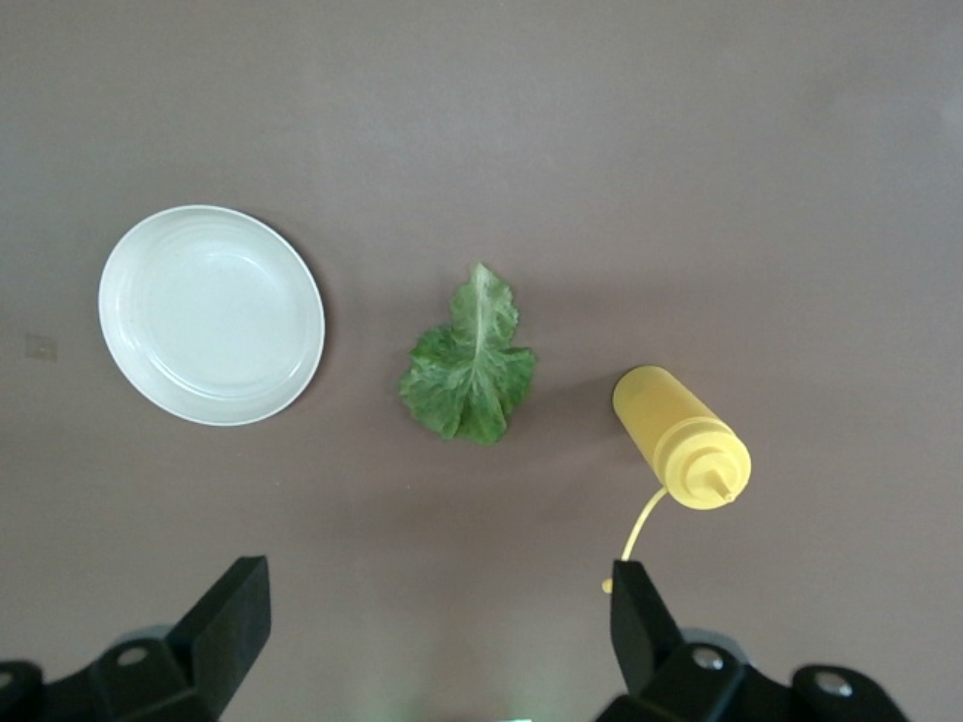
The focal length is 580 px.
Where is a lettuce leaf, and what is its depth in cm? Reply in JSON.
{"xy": [467, 379], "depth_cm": 54.0}
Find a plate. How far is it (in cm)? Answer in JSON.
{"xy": [212, 312], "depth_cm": 52.9}
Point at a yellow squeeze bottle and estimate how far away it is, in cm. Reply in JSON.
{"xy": [694, 452], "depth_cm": 40.2}
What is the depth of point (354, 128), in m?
0.495
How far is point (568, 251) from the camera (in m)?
0.528
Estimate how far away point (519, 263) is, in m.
0.530
